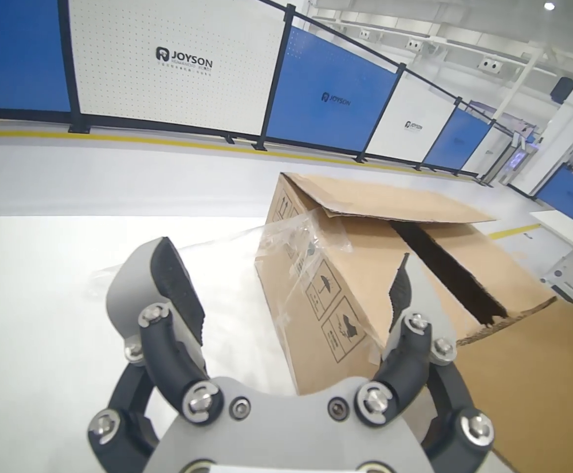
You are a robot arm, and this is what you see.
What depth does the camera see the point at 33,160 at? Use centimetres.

131 cm.

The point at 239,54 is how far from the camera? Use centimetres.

186 cm.

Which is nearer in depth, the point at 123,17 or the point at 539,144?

The point at 123,17.

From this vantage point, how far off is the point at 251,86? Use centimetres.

205 cm.

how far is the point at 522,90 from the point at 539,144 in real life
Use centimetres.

172 cm.

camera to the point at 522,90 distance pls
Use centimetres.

407 cm.

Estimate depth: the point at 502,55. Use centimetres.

402 cm.

